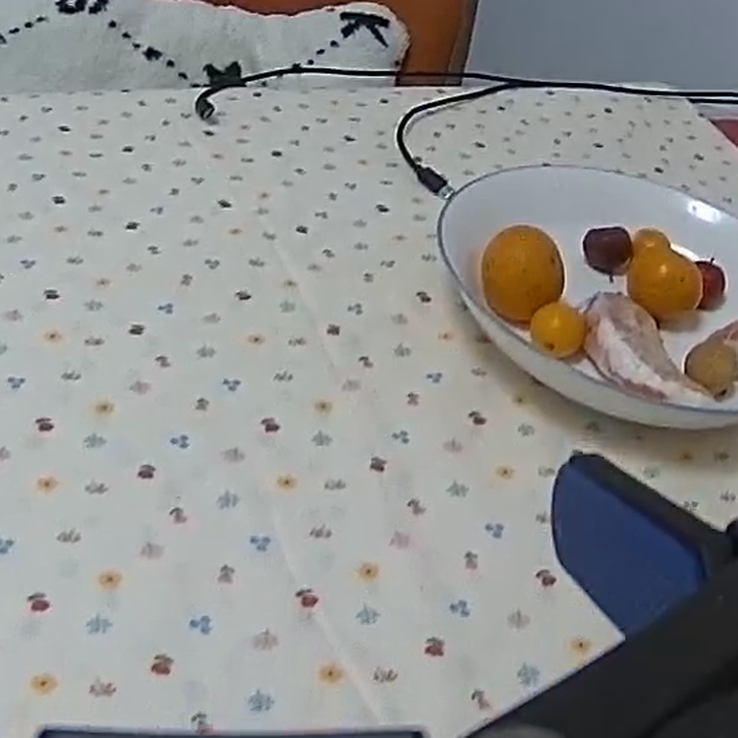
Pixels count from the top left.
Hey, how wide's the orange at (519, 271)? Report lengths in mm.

40 millimetres

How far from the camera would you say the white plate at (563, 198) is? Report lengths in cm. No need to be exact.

52 centimetres

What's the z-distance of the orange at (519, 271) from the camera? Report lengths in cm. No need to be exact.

43 centimetres

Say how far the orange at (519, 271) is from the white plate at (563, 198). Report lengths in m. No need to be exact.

0.10 metres

